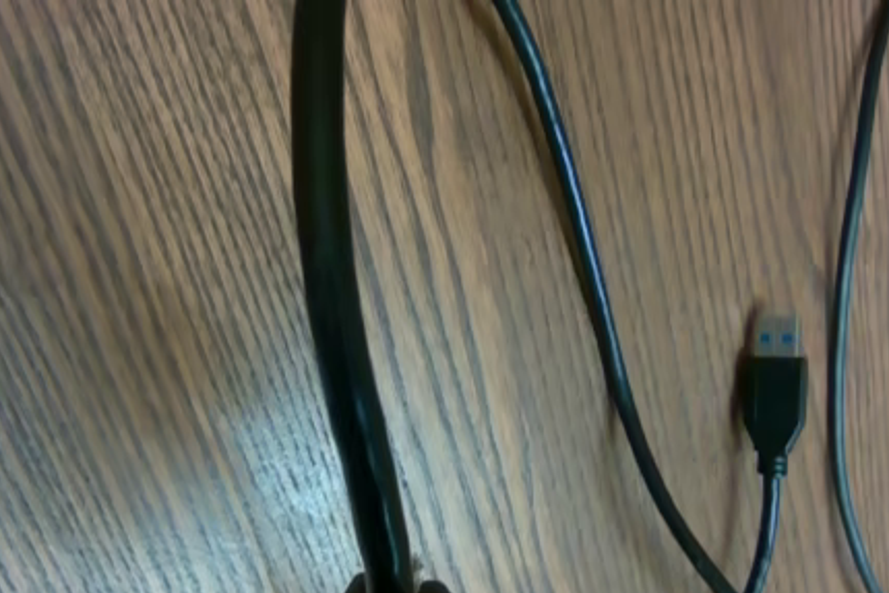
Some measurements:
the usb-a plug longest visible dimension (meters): 0.047
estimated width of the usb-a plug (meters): 0.018
